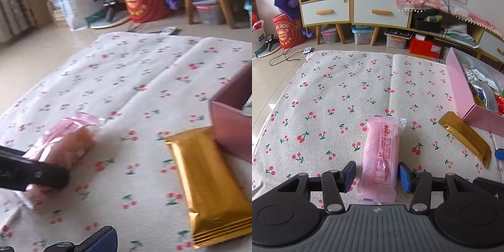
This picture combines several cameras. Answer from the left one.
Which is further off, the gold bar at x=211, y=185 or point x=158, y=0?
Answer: point x=158, y=0
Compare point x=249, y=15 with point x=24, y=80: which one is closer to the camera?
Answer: point x=249, y=15
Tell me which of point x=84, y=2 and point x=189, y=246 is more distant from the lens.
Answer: point x=84, y=2
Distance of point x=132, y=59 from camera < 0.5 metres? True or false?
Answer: true
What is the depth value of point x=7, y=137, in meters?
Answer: 0.328
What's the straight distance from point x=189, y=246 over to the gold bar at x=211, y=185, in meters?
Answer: 0.040
